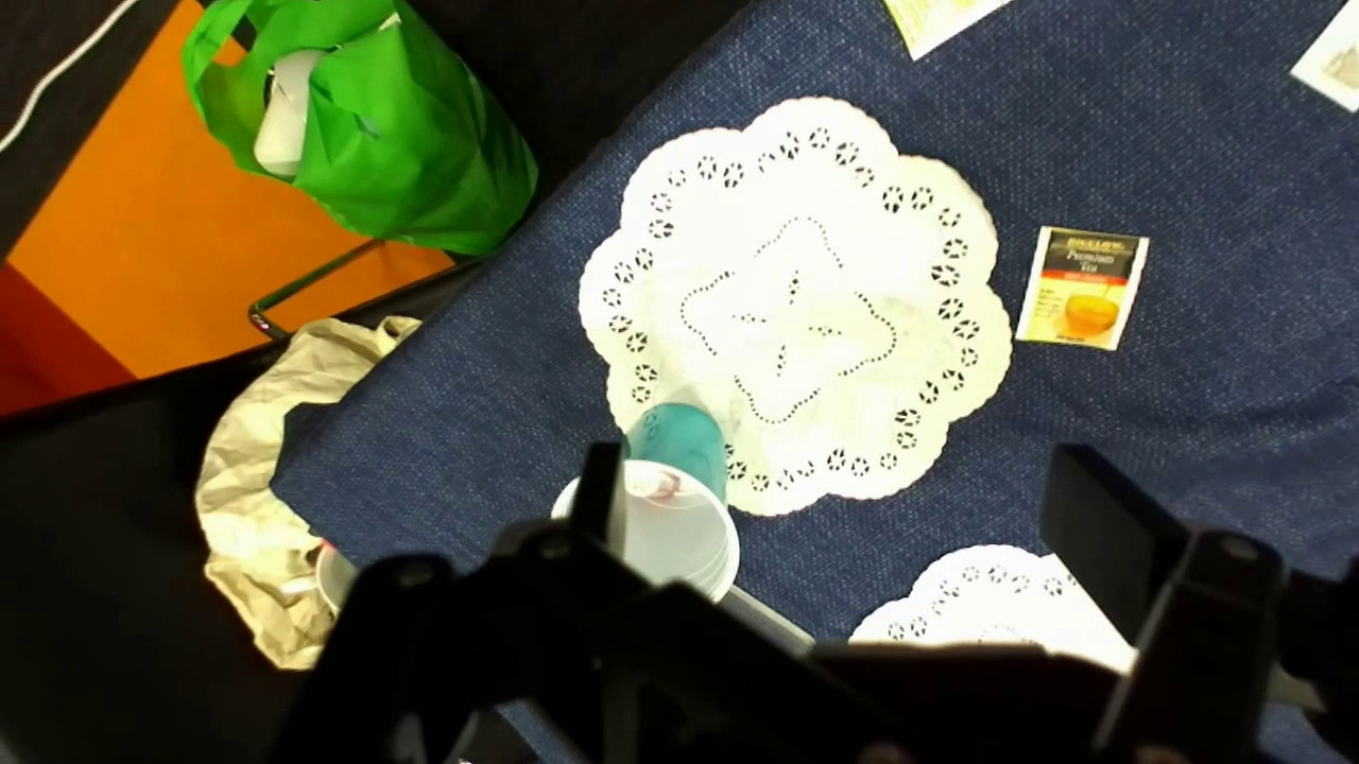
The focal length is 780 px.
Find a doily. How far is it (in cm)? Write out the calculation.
Position in the image: (790, 304)
Edge pixels: (626, 188), (959, 417)
Span in the image = √((959 - 626)² + (417 - 188)²) = 404 px
Physical span ≈ 23.8 cm
Depth = focal length · physical span / span in the image = 780 · 23.8 / 404 = 46.0 cm
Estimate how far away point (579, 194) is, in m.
0.452
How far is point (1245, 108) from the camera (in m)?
0.393
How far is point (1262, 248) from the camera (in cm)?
41.3
